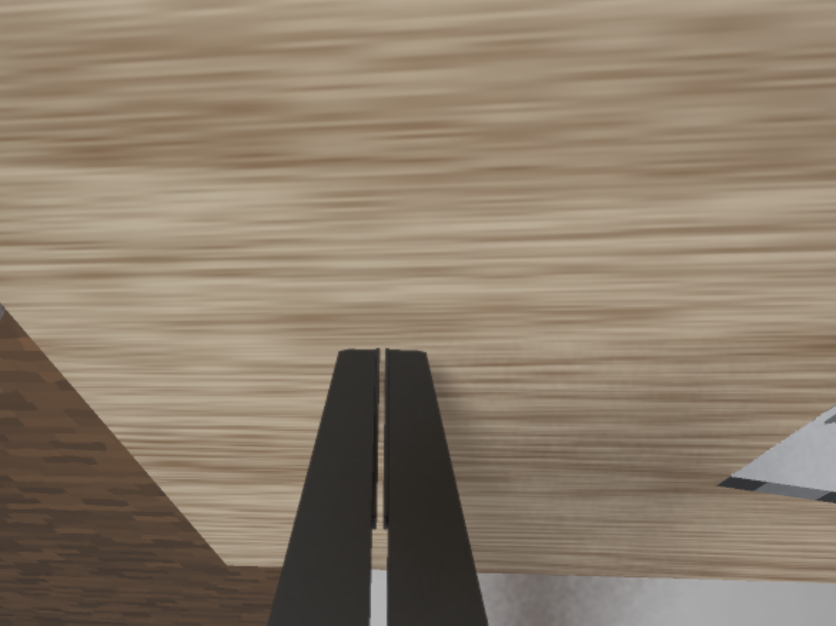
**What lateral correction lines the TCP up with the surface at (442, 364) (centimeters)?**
From here, 1.3 cm right.

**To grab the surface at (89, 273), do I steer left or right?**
From what I can see, left.

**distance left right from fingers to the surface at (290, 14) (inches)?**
Roughly 0.5 in left for the surface at (290, 14).

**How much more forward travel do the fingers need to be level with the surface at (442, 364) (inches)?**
That'd be 0.3 in.

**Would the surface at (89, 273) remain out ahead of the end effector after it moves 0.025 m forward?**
no

